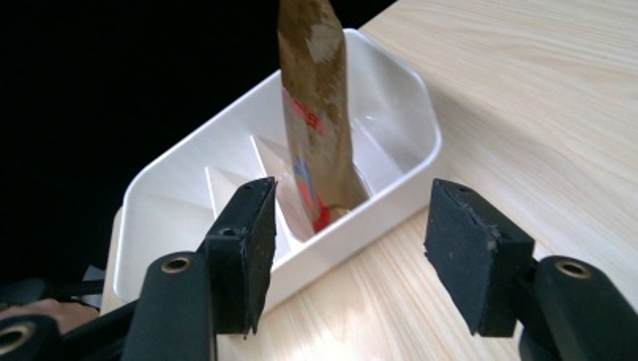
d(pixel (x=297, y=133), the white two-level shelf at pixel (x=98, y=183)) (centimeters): no white two-level shelf in view
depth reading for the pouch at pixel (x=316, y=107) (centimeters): 21
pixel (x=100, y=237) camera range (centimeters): 124
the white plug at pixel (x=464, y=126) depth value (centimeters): no white plug in view
